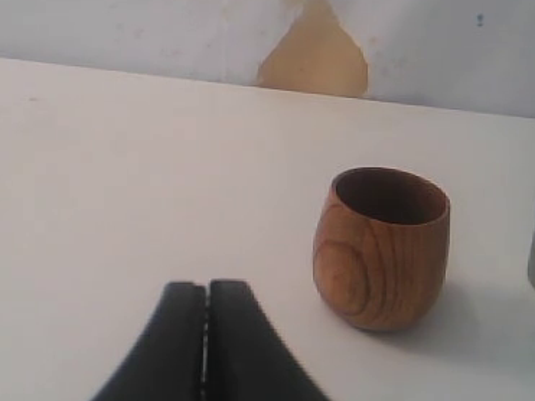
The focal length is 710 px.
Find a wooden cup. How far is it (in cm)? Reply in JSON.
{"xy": [384, 227], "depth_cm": 30.4}
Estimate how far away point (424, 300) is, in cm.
32.0
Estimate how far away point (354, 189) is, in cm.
35.5
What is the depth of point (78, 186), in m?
0.452
